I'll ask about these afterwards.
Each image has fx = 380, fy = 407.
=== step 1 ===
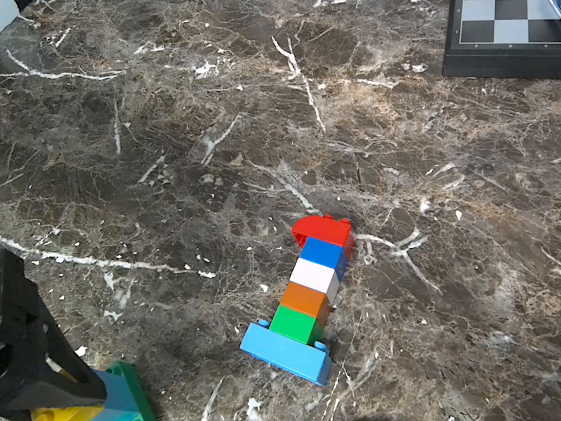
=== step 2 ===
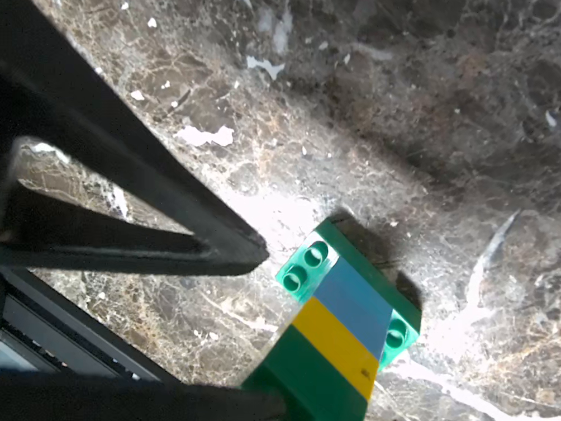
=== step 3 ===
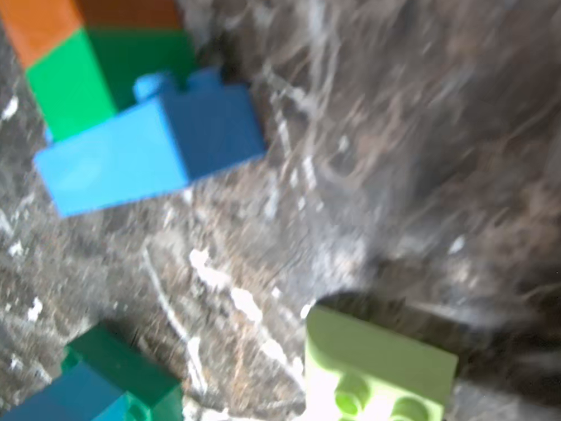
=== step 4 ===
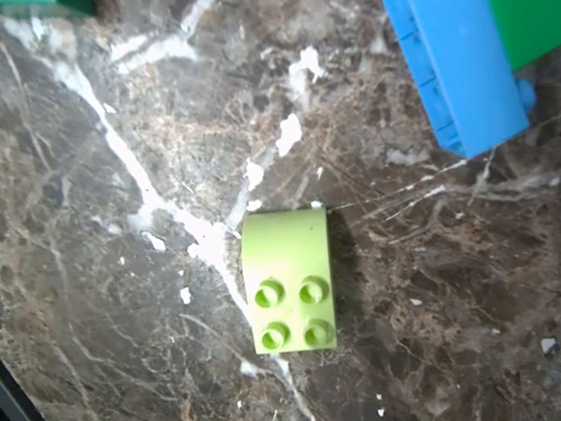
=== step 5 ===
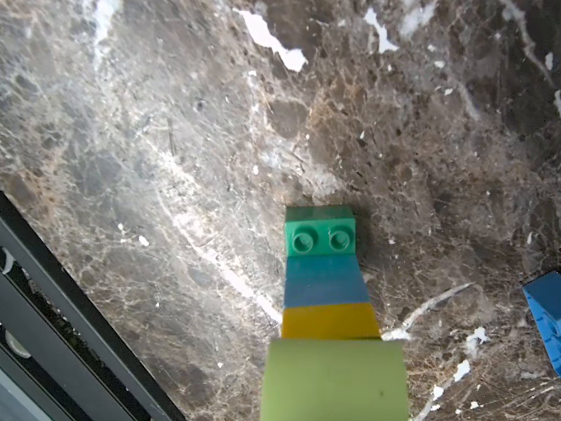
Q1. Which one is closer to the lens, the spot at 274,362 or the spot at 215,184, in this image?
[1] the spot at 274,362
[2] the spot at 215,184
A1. 1

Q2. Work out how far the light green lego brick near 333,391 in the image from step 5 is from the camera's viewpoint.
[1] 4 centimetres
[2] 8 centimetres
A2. 2

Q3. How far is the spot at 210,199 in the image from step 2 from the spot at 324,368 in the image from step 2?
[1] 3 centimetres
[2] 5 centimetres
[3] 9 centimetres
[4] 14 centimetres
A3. 2

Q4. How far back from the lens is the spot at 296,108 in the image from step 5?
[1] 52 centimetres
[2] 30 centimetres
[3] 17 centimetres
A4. 3

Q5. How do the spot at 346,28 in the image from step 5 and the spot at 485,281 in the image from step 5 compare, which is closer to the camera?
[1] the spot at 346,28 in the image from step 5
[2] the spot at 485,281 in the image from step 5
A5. 1

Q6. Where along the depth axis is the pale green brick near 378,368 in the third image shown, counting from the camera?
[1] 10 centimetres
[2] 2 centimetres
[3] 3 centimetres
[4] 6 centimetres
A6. 1

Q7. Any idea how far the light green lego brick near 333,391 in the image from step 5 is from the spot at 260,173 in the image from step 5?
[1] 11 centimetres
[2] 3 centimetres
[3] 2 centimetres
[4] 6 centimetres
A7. 1

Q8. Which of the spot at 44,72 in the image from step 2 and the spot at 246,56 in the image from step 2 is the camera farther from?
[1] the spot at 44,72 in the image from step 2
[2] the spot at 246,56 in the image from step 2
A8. 2

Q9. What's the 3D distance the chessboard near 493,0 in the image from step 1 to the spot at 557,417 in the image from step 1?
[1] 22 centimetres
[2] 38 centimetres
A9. 2

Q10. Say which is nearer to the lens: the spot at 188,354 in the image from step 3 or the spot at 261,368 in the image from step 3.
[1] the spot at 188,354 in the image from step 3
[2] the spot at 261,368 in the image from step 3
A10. 2

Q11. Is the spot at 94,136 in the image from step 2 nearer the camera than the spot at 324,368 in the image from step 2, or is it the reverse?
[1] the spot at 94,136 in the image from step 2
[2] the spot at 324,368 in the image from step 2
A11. 1

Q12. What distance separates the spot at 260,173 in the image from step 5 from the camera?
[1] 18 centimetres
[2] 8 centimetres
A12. 1

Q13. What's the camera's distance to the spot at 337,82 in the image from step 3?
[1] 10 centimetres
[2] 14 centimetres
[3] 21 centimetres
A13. 1

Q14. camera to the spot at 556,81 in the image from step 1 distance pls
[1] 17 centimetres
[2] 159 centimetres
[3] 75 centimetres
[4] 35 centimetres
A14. 4

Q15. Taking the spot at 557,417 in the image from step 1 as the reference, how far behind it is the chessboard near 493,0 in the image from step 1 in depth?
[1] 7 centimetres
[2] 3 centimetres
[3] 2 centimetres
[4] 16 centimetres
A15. 4

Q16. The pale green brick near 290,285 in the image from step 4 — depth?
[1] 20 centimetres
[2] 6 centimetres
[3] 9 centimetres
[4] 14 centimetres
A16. 4

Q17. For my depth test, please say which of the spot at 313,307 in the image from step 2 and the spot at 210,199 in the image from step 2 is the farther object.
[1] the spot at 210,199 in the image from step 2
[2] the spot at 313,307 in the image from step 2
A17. 2

